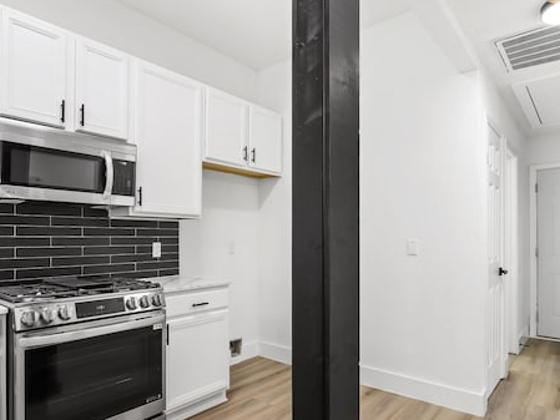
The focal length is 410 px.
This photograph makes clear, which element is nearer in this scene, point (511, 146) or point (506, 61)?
point (506, 61)

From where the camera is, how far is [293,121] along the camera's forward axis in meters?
1.06

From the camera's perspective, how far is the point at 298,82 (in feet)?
3.48

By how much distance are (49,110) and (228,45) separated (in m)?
1.88

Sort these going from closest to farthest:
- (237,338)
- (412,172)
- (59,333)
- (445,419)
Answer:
(59,333), (445,419), (412,172), (237,338)

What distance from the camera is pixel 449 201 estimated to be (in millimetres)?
2922

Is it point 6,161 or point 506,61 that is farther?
point 506,61

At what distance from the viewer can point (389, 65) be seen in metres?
3.25

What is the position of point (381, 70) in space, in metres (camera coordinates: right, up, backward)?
(0.79, 1.09, -3.30)

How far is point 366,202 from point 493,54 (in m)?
1.33

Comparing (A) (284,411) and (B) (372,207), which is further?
(B) (372,207)

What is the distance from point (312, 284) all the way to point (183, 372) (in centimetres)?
187

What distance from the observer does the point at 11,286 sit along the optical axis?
7.18ft

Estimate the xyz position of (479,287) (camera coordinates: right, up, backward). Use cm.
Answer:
(134, -52, -277)

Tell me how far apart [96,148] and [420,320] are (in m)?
2.48

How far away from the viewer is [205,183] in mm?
3472

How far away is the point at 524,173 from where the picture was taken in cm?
484

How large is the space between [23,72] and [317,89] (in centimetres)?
181

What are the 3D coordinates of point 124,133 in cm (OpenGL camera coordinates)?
(-96, 46, -250)

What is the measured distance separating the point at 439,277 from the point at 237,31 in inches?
97.7

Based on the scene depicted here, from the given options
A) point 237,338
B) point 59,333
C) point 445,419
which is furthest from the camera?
point 237,338

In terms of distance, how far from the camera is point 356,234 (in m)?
1.09

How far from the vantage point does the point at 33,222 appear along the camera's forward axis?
7.74ft
